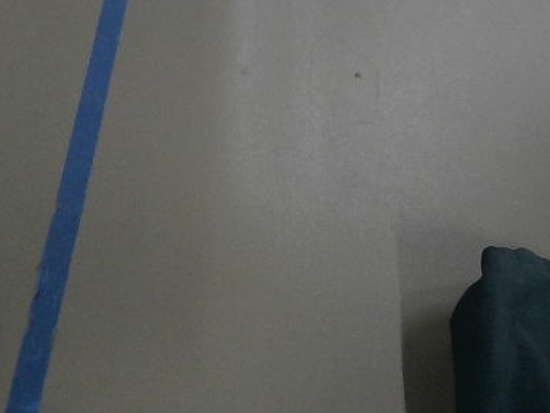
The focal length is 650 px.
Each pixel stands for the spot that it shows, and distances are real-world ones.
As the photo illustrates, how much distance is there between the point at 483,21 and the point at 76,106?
0.23m

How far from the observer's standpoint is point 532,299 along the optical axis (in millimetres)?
305

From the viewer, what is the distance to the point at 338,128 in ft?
1.03

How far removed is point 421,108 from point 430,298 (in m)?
0.10

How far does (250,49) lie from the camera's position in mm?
315

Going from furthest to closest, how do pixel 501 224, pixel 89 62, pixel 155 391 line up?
pixel 501 224 → pixel 89 62 → pixel 155 391

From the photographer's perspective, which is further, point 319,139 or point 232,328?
point 319,139

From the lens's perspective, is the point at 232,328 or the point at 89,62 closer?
the point at 232,328

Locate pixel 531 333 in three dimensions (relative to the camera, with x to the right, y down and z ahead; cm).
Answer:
(12.0, 6.0, 29.9)

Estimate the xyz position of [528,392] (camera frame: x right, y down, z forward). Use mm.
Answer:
(112, 83, 284)

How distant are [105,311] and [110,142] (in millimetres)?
70

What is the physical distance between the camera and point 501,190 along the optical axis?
1.079 ft

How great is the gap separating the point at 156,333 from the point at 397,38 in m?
0.20

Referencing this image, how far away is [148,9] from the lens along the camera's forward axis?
1.006 feet

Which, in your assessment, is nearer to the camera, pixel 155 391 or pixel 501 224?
pixel 155 391

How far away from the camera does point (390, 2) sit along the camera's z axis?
1.166 ft

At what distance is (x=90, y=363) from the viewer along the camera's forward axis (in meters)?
0.24

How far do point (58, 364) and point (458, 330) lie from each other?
16.5 cm

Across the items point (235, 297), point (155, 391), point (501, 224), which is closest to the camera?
point (155, 391)

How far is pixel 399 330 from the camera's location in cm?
28.3

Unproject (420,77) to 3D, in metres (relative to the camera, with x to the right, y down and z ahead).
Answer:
(0.077, -0.069, 0.341)

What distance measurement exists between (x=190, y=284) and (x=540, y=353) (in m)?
0.16

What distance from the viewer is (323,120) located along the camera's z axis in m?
0.31
